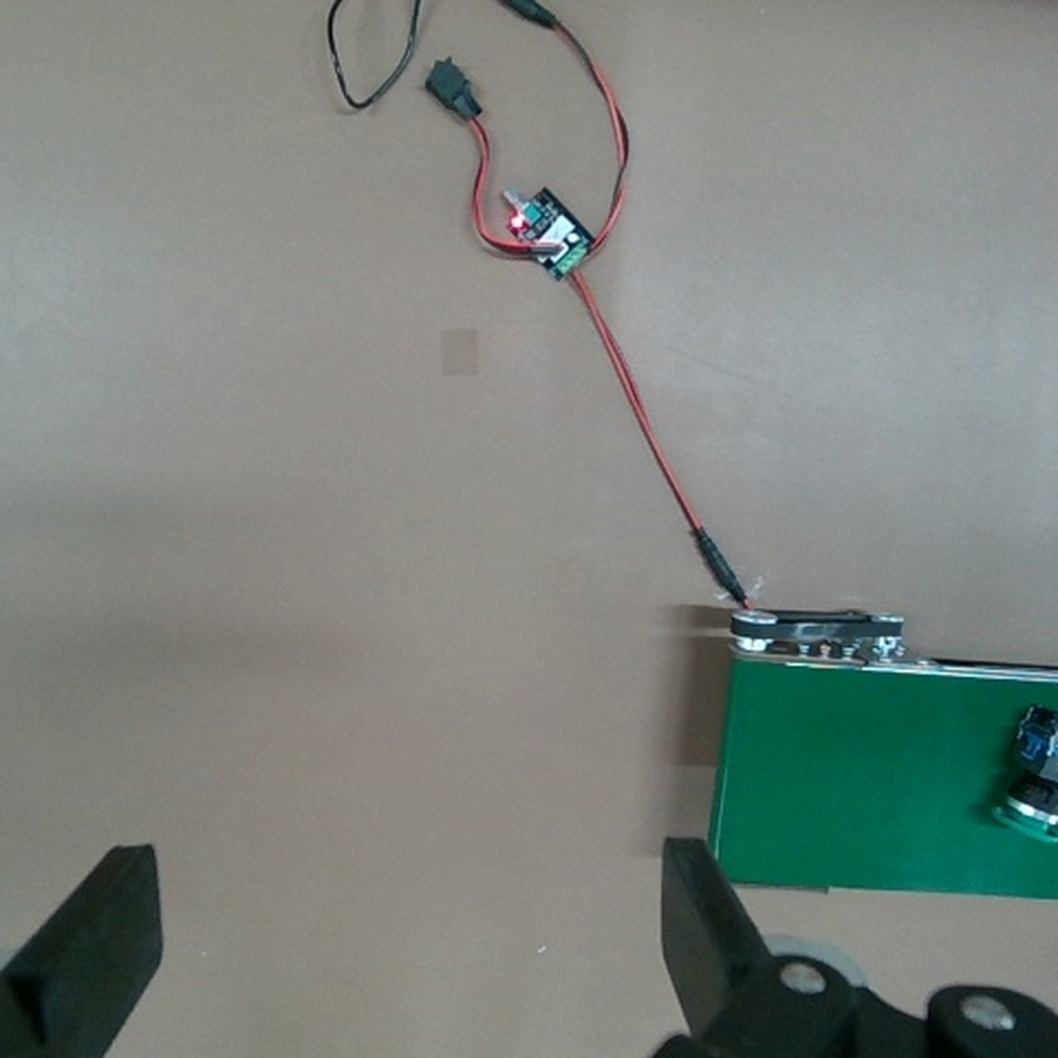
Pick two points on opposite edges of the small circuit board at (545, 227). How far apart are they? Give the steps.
Physical span ≈ 6.1 cm
Edge pixels: (515, 193), (578, 263)
Span in the image = √((578 − 515)² + (263 − 193)²) = 94 px
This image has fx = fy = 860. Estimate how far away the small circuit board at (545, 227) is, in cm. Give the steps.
Distance = focal length × physical span ÷ span in the image = 860 × 6.1 ÷ 94 = 55.8 cm
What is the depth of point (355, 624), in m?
0.592
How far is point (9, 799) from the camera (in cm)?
60.7
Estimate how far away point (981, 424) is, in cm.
57.8
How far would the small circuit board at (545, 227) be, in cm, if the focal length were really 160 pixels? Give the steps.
Distance = focal length × physical span ÷ span in the image = 160 × 6.1 ÷ 94 = 10.4 cm
